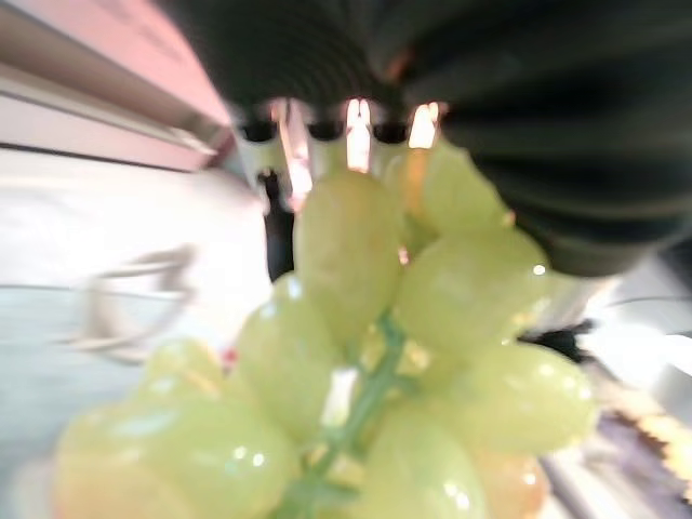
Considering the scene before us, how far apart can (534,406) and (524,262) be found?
0.030 m

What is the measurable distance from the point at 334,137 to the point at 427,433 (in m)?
0.089

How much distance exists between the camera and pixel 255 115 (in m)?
0.095

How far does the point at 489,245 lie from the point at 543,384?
3.2 centimetres

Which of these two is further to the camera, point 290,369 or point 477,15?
point 290,369

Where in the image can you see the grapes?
(357, 357)

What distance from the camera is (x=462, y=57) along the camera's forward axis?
0.050 metres

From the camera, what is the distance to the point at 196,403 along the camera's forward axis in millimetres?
65

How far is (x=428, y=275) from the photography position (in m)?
0.073

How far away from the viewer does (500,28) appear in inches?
1.74

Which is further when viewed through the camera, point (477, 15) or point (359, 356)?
point (359, 356)

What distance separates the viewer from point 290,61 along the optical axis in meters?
0.071

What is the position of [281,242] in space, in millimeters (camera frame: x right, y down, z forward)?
(-29, -16, 136)

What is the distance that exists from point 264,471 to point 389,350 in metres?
0.035

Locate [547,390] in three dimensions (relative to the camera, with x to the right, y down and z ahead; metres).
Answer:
(0.041, 0.023, 0.072)

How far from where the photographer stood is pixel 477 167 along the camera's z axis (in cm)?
6.5

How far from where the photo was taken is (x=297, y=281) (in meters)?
0.081

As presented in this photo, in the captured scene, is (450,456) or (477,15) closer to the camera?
(477,15)
